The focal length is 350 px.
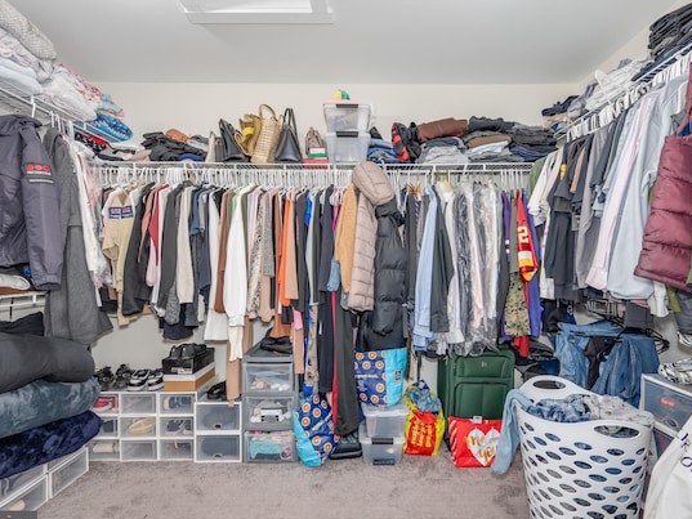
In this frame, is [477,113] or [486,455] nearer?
[486,455]

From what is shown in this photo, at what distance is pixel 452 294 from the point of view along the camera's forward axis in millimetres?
2040

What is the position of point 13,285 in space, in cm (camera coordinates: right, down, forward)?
(-163, 13, 178)

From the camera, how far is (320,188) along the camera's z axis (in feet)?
7.64

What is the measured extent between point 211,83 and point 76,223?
1.59 m

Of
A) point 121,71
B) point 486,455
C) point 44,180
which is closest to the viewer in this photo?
point 44,180

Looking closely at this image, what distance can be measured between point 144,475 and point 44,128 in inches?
85.8

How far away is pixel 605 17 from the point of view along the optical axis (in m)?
1.97

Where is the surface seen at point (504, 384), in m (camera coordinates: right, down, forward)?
(1.08, 0.85, 2.28)

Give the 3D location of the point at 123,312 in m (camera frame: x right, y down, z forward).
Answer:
(-1.33, 0.32, 2.13)

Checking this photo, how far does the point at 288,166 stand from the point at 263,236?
2.12ft

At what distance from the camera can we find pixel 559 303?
2.14 m

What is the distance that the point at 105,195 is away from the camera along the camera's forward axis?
231cm

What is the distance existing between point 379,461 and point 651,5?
3070mm

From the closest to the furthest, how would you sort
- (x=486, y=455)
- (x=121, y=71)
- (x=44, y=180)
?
(x=44, y=180)
(x=486, y=455)
(x=121, y=71)

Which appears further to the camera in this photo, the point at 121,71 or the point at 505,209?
the point at 121,71

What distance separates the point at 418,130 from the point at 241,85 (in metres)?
1.45

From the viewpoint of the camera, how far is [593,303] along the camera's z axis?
85.8 inches

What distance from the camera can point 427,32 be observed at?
2128 millimetres

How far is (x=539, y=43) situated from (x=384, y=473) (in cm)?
289

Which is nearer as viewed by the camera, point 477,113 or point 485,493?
point 485,493

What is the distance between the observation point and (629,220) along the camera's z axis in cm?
131

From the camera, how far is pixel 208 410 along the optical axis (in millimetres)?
2303
